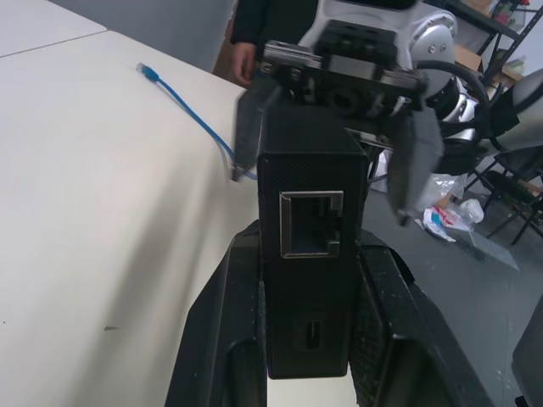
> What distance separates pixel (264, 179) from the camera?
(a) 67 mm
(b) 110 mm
a
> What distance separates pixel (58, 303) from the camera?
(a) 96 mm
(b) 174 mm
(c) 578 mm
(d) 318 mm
b
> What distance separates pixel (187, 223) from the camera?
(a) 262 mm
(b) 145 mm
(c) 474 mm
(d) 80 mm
a
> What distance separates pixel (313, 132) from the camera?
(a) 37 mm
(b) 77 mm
b
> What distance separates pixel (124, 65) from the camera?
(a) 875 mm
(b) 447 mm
b
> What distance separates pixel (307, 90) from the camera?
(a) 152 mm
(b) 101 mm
a
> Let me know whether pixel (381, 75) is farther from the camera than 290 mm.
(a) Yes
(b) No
b
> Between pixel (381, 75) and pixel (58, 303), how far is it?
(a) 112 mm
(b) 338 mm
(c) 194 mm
c
